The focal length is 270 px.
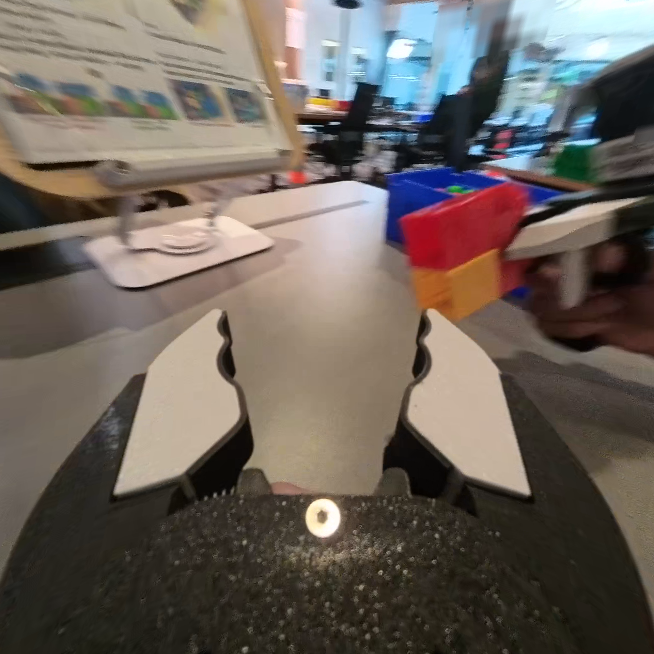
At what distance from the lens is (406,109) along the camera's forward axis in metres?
4.82

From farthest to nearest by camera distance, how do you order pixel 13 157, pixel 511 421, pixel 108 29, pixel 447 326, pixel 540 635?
pixel 108 29 → pixel 13 157 → pixel 447 326 → pixel 511 421 → pixel 540 635

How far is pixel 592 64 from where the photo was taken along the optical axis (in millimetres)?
4155

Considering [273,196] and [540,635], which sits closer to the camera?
[540,635]

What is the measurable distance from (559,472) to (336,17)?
23.718ft

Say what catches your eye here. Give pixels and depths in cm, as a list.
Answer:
- grey table [318, 371]: 25.2 cm
- red block [460, 233]: 14.8 cm
- poster stand [141, 88]: 25.8 cm
- blue bin [424, 191]: 41.0 cm
- orange block [456, 283]: 15.4 cm

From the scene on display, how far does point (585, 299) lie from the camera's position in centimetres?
20.5

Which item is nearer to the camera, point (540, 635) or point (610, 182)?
point (540, 635)

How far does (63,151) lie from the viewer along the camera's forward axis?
221mm

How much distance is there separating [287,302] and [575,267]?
0.26m

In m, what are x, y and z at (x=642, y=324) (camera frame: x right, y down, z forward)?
(0.239, -0.002, 0.207)

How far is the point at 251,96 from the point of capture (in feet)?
1.13

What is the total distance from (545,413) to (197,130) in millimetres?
440

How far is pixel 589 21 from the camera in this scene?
4.09 m

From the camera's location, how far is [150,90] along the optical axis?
10.36 inches

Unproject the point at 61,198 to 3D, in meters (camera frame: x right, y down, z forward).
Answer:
(-0.945, -0.457, 0.978)

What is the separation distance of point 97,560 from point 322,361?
218 millimetres

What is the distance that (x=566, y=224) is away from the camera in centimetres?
15.3
